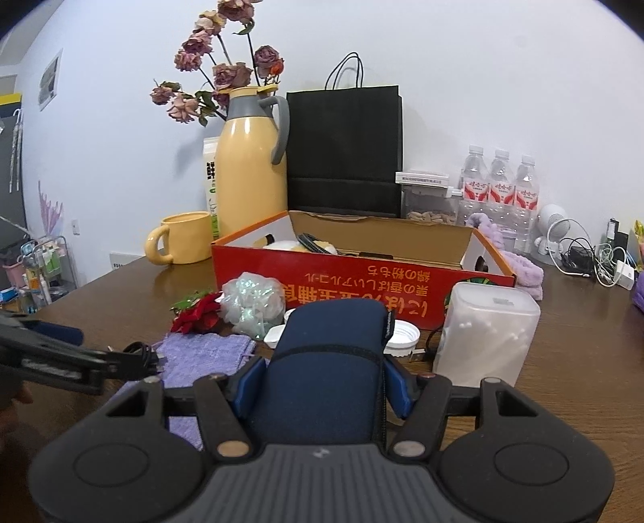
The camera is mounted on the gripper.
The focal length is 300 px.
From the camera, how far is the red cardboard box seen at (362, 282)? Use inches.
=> approx. 11.3 inches
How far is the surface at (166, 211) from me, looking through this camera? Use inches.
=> approx. 36.0 inches
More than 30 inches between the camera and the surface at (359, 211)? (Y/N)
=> N
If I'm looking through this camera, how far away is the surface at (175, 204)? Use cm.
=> approx. 88.9 centimeters
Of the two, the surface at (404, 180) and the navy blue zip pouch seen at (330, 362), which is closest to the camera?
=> the navy blue zip pouch seen at (330, 362)
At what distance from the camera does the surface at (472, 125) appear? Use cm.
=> approx. 53.1 centimeters
